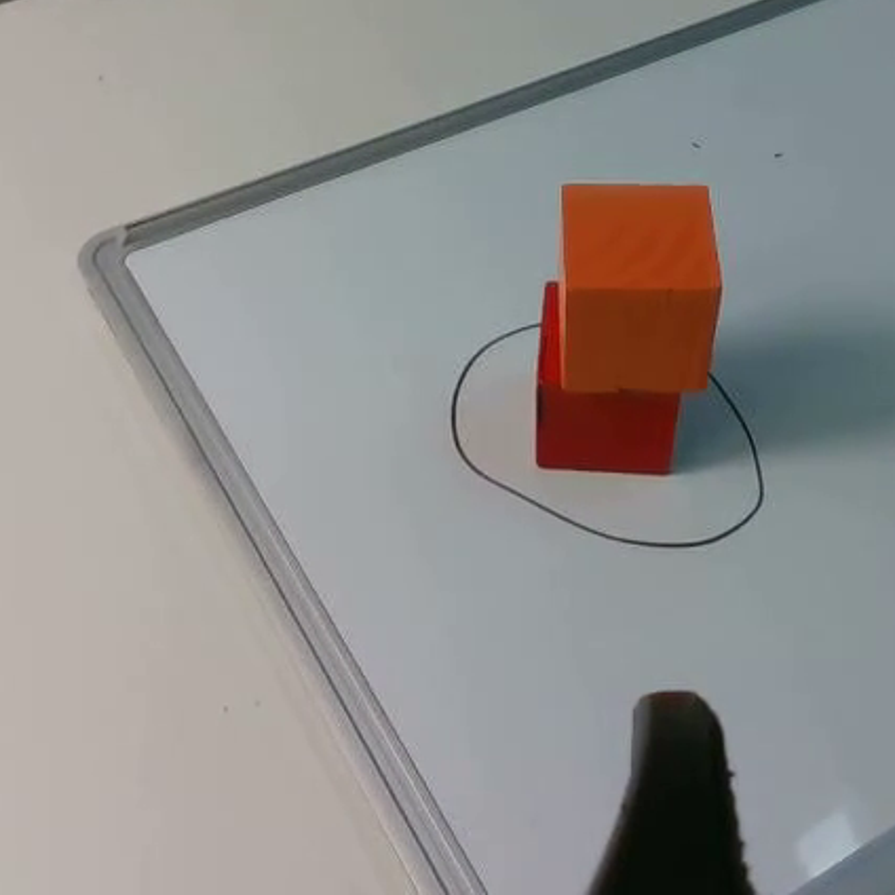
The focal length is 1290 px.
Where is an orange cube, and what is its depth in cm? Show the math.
Pixel: (638, 241)
Endpoints: (640, 186), (640, 391)
Apparent span = 391 - 186 = 205 px
True span ≈ 6.8 cm
Depth = focal length · true span / apparent span = 1290 · 6.8 / 205 = 42.8 cm
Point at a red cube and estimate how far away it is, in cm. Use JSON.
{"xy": [602, 431], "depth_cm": 46.0}
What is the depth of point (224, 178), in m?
0.603
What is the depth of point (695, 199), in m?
0.423
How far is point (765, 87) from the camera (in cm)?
63.9
